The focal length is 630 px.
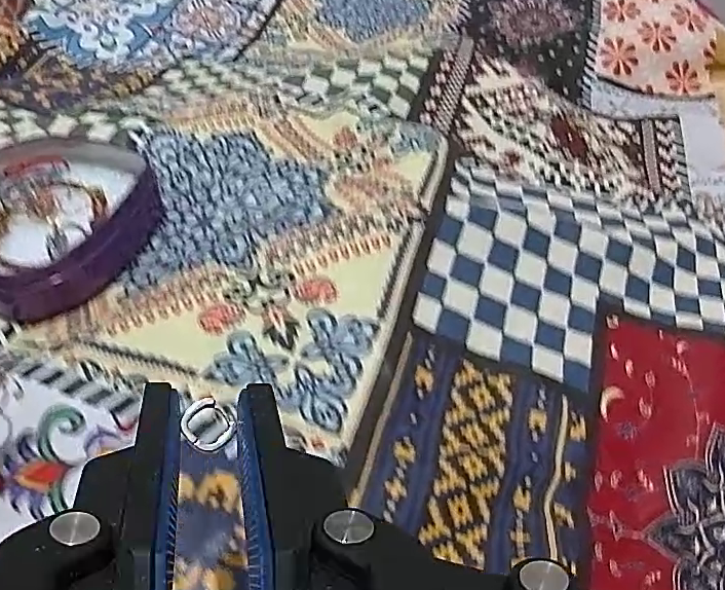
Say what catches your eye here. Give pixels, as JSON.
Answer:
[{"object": "small silver ring", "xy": [207, 422]}]

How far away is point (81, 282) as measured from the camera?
0.27 m

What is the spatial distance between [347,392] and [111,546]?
6.15 inches

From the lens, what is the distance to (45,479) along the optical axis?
0.601ft

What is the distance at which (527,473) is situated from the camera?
0.22m

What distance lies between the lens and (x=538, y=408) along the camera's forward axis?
0.24 m

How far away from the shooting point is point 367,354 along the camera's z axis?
239mm

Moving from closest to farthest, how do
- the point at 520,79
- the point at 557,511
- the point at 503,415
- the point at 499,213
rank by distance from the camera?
the point at 557,511, the point at 503,415, the point at 499,213, the point at 520,79

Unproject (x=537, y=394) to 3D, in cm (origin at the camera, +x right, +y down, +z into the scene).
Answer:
(7.2, 4.0, 24.8)

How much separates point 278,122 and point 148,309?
175 millimetres

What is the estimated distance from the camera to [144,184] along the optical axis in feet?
0.94

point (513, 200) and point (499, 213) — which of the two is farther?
point (513, 200)

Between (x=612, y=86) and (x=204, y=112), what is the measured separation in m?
0.39

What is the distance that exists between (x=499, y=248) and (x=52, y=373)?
197 millimetres

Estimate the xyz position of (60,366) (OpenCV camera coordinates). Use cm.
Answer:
(-10.9, 2.8, 21.3)

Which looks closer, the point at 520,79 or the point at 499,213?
the point at 499,213

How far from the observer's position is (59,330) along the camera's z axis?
0.25m

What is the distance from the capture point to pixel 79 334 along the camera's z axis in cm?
23.1
